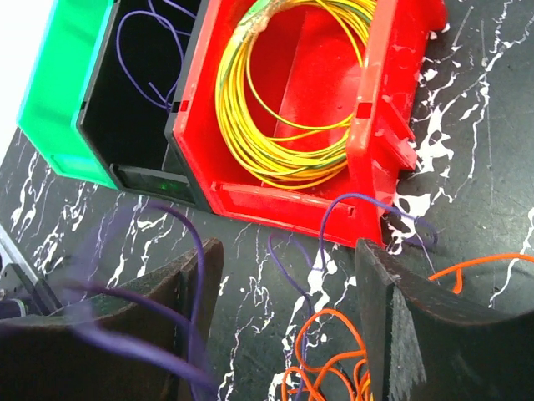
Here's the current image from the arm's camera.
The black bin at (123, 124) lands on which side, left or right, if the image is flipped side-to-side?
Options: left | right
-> right
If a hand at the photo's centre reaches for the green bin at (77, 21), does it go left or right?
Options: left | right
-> left
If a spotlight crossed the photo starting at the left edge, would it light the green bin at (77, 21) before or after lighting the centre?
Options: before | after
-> before
